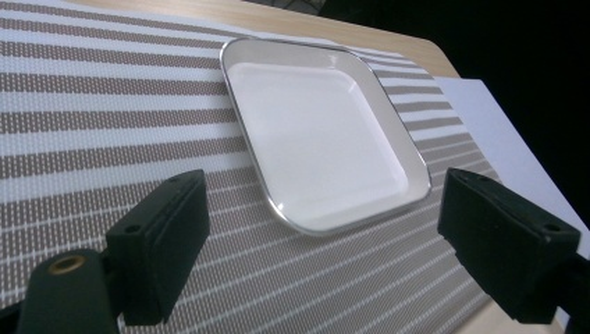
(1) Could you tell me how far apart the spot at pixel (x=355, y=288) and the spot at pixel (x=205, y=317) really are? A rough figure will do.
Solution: about 9 centimetres
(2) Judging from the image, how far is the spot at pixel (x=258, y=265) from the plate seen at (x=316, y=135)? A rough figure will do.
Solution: about 11 centimetres
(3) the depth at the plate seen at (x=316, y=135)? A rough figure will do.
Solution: about 23 centimetres
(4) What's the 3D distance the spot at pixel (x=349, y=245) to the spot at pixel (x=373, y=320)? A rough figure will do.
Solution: about 5 centimetres
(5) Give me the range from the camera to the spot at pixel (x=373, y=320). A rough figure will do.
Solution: about 18 centimetres
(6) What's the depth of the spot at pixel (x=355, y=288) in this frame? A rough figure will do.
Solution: about 18 centimetres
